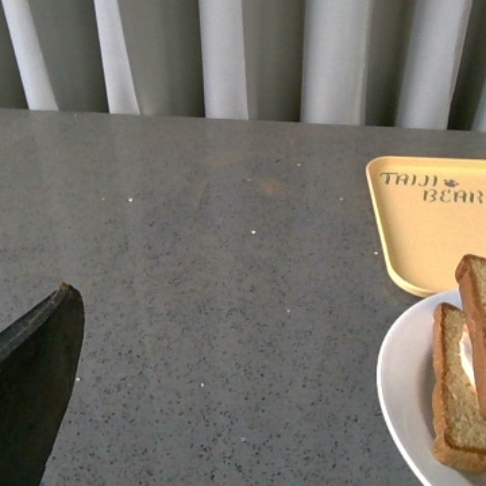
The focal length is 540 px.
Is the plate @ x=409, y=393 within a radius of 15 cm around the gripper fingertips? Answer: No.
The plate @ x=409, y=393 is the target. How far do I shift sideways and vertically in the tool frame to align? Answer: Right 9.4 cm, down 20.9 cm.
